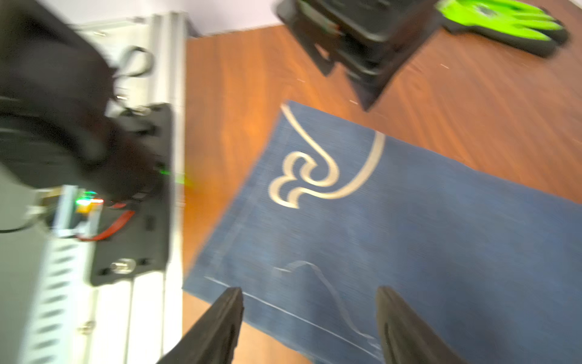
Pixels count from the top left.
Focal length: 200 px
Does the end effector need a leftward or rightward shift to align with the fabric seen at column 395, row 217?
Confirmed: right.

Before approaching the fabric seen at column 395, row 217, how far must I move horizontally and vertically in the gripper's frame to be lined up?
Move 108 millimeters to the right and 44 millimeters down.

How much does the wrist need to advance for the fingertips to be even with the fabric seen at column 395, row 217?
Around 120 millimeters to go.

